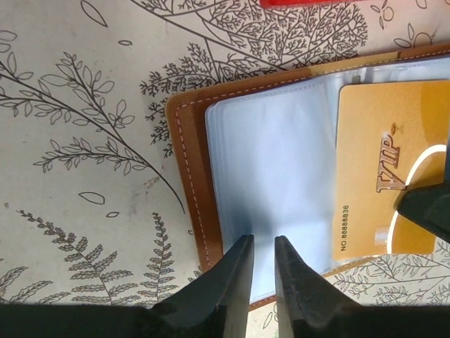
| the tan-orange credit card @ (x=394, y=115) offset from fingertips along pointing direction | 4 cm |
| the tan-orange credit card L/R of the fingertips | right |
